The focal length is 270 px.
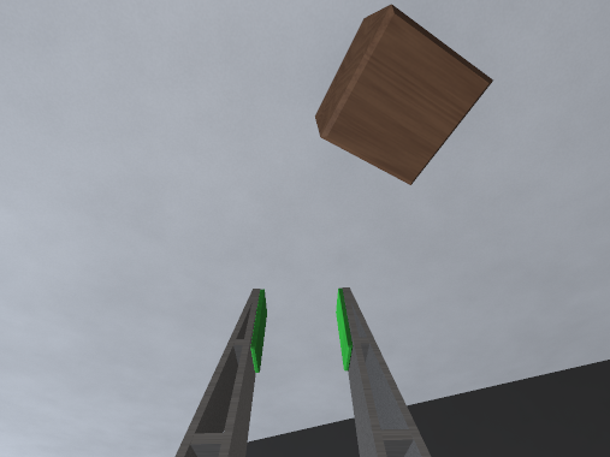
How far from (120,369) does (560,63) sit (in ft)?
0.959

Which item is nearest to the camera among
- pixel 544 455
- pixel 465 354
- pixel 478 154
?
pixel 478 154

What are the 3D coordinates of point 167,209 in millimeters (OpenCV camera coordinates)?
(-63, -9, 123)

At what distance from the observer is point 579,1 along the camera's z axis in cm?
8.4

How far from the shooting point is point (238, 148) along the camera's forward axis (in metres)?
0.108

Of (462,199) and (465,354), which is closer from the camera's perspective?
(462,199)

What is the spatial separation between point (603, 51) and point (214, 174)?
0.148 meters

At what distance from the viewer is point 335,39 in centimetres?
8.8

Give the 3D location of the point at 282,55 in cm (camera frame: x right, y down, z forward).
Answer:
(-0.8, -5.9, 9.1)

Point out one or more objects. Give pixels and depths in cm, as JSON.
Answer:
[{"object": "block", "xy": [397, 95], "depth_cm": 6.9}]

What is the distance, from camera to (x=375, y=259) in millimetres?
141

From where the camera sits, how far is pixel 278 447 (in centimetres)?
49.6

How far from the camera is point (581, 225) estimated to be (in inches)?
5.20

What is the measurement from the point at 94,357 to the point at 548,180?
11.19 inches

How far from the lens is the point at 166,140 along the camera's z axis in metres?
0.105

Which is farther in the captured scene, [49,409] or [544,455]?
[544,455]

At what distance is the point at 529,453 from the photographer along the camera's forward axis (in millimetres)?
356
